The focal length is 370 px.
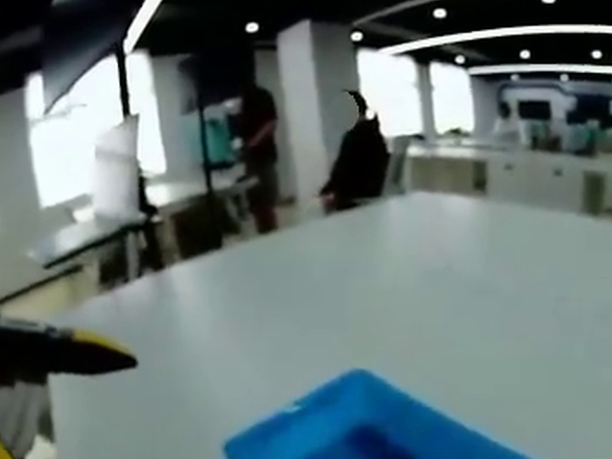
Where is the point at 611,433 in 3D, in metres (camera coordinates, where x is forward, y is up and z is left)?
(0.183, -0.156, -0.245)

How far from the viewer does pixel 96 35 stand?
69.1cm

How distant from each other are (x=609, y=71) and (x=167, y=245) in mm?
5863

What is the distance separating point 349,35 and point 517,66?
8.990 feet

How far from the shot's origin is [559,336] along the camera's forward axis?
1.084 ft

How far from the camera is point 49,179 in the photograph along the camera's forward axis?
3.214 meters

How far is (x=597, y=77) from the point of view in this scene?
3.699 meters

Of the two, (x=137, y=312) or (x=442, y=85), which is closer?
(x=137, y=312)

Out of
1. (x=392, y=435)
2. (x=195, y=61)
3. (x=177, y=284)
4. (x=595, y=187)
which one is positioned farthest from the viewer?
(x=595, y=187)

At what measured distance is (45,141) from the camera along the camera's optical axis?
10.299ft

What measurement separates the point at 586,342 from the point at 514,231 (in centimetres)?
44.8

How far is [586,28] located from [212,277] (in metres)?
5.185

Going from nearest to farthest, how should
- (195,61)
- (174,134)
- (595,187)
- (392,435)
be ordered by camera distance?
1. (392,435)
2. (195,61)
3. (595,187)
4. (174,134)

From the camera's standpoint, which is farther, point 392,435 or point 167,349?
point 167,349

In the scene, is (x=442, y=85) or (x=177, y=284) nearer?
(x=177, y=284)

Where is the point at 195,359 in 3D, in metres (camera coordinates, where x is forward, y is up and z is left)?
(0.403, -0.150, 0.135)

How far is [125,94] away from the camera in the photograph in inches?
33.50

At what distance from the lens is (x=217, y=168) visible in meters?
1.978

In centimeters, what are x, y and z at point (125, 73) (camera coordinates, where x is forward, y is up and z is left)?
(84.6, 43.5, 48.8)

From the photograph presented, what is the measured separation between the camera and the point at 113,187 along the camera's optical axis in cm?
84.6

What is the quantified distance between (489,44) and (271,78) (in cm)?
336.6

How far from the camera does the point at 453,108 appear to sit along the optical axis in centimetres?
537.6

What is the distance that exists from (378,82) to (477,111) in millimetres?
1832
